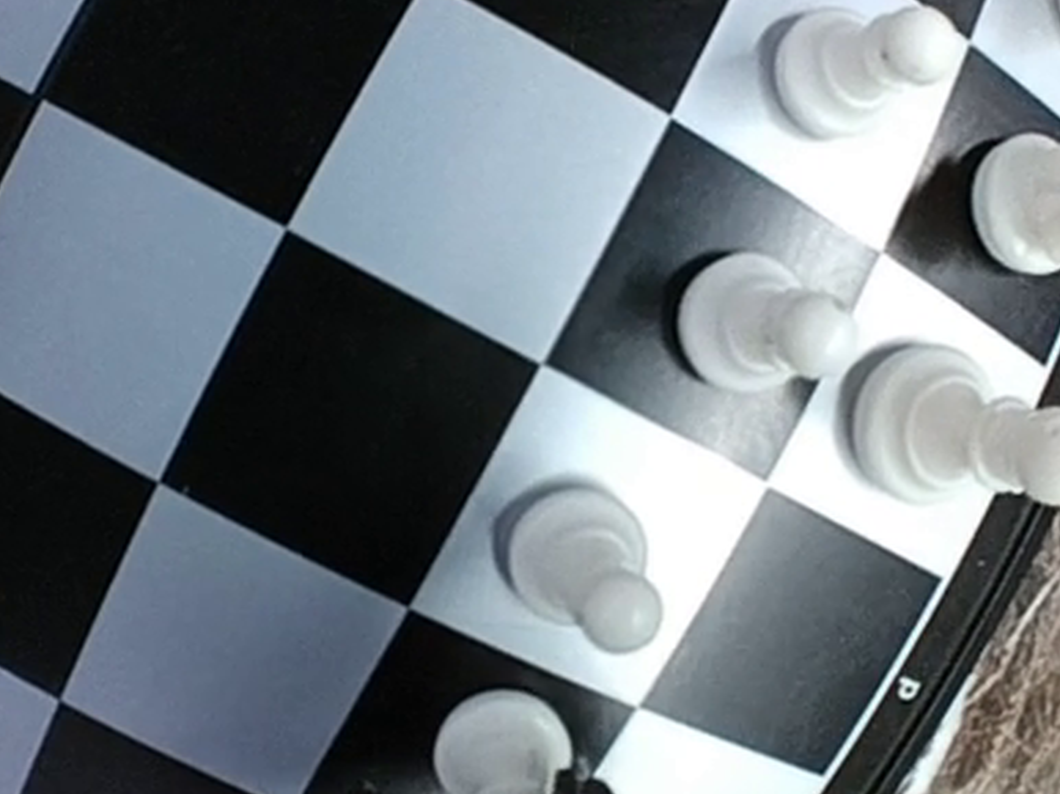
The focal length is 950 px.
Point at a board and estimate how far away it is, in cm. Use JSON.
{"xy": [188, 114], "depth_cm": 9.8}
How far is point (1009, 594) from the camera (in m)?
0.11
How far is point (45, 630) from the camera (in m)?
0.10
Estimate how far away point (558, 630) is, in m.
0.11
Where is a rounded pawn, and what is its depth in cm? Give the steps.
Pixel: (572, 550)
Edge pixels: (546, 616), (638, 525)
Size in the image = √((638 - 546)² + (616 - 525)²) = 129 px
True size ≈ 1.4 cm
Depth = focal length · true size / size in the image = 950 · 1.4 / 129 = 10.3 cm
